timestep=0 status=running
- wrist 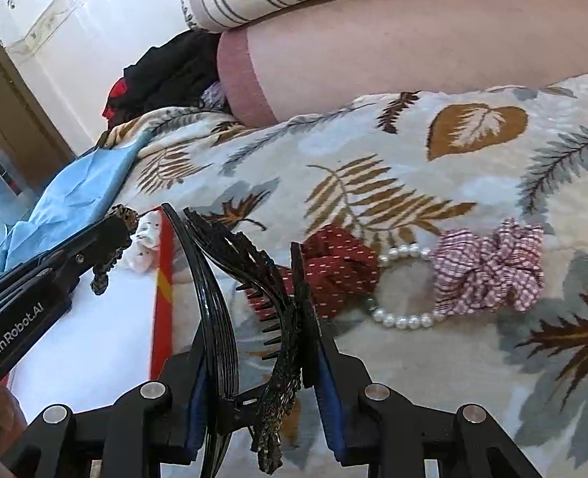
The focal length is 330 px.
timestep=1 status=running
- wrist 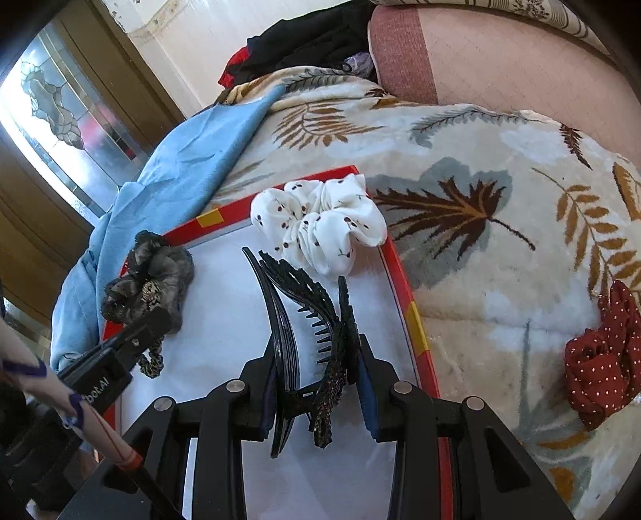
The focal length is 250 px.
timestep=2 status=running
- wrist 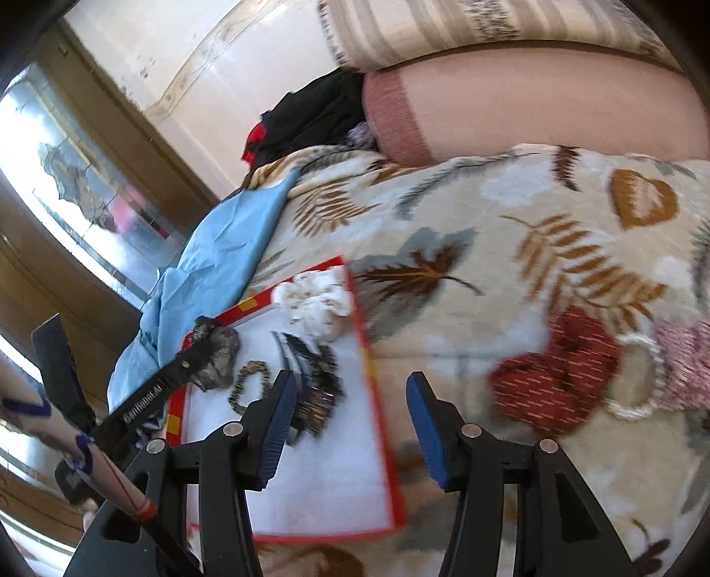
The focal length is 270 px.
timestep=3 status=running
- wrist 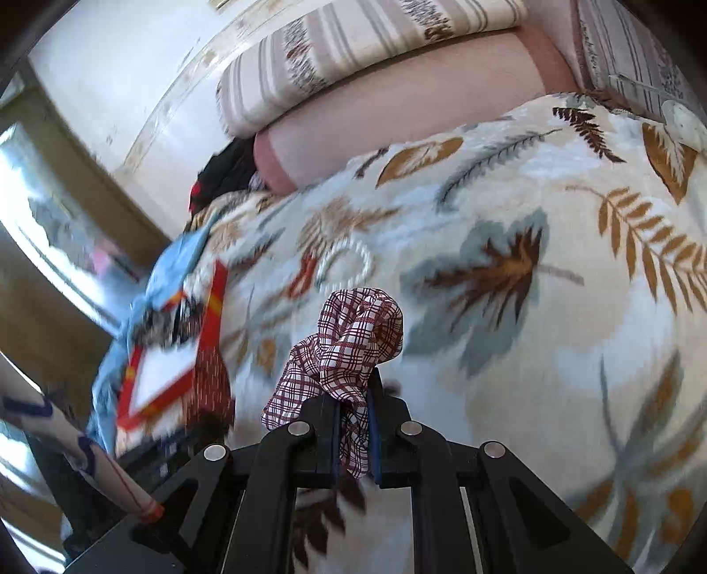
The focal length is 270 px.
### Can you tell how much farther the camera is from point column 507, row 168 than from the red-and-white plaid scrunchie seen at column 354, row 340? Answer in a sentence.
Point column 507, row 168 is farther by 5.8 inches.

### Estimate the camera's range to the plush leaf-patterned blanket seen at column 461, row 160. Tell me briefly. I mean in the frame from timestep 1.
Maybe 7.2 inches.

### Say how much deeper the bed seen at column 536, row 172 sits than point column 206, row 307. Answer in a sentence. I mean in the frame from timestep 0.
I'd say 5.6 inches.

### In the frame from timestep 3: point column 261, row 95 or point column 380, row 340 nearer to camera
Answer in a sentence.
That would be point column 380, row 340.

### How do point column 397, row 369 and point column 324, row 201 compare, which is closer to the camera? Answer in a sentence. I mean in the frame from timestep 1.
Point column 397, row 369 is the nearer one.

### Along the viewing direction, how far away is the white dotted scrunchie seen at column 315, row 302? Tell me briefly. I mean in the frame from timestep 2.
Looks like 9.5 inches.

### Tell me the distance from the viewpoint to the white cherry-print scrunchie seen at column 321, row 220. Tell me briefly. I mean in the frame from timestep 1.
Looks like 5.3 inches.

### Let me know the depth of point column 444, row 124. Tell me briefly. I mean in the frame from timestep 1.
8.8 inches, roughly.

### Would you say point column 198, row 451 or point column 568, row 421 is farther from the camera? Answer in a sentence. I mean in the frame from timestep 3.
I'd go with point column 198, row 451.

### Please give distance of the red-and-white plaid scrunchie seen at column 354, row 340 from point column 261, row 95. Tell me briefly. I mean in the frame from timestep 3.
Just about 23.8 inches.

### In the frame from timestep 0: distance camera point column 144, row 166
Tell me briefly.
Roughly 22.2 inches.

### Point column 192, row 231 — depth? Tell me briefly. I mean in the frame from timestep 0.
Looks like 5.1 inches.

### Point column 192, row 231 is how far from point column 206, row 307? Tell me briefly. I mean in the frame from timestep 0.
Around 1.4 inches, point to point.

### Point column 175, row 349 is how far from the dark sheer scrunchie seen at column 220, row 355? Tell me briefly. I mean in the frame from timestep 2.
6.0 inches

